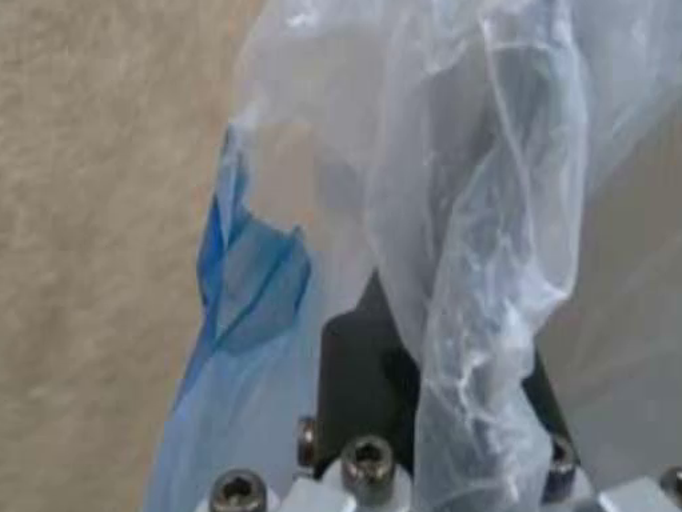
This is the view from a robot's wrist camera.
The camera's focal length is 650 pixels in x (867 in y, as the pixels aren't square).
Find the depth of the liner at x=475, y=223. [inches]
The liner at x=475, y=223 lies at roughly 4.2 in from the camera.
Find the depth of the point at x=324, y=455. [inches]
The point at x=324, y=455 lies at roughly 4.3 in from the camera.
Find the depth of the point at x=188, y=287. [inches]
The point at x=188, y=287 lies at roughly 14.9 in from the camera.
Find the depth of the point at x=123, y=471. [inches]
The point at x=123, y=471 lies at roughly 13.2 in from the camera.
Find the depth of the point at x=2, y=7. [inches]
The point at x=2, y=7 lies at roughly 16.6 in from the camera.
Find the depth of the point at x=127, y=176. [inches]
The point at x=127, y=176 lies at roughly 15.6 in from the camera.
